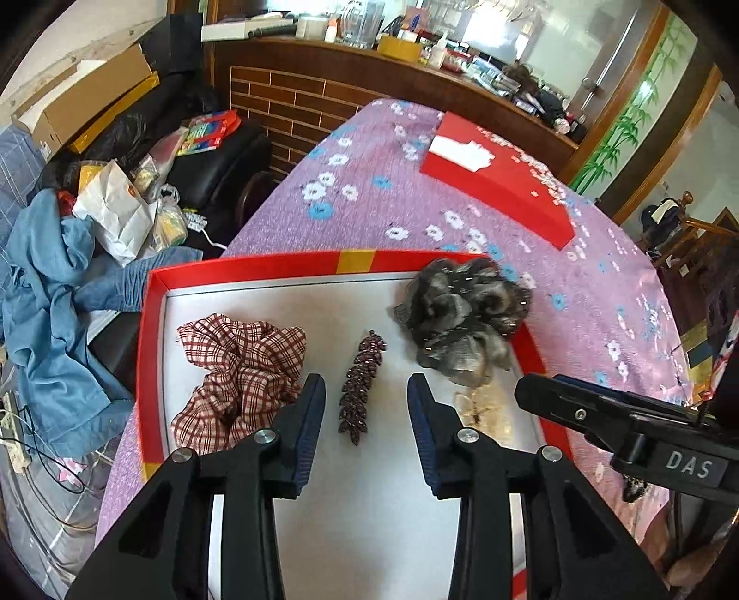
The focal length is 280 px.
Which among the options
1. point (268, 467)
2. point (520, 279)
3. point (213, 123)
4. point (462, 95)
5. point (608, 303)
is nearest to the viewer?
point (268, 467)

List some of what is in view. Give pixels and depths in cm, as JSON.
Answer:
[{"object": "dark sparkly leaf hair clip", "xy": [363, 388], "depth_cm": 16.2}, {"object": "red checked scrunchie", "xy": [240, 369], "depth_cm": 12.6}, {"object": "purple flower cloth", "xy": [416, 194], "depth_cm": 29.9}, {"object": "open red box", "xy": [155, 323], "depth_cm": 13.8}]

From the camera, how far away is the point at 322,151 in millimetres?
297

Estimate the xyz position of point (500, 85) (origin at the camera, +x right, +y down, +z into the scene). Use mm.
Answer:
(339, -568, 494)

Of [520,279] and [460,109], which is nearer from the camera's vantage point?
[520,279]

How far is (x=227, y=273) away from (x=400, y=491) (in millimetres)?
170

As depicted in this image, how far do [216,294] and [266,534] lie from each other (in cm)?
15.6

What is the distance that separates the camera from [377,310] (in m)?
0.20

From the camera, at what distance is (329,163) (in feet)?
0.93

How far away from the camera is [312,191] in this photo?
0.25m

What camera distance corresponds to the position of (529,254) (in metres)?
0.30

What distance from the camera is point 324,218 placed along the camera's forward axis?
238 mm

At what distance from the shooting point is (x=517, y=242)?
30.5cm

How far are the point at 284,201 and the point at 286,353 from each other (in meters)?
0.17

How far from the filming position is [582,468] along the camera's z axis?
17.6 centimetres

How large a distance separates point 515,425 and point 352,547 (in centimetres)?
14.4

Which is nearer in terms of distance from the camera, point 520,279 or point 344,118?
point 520,279

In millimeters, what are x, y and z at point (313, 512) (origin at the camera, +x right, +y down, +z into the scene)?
(-29, 111, 123)
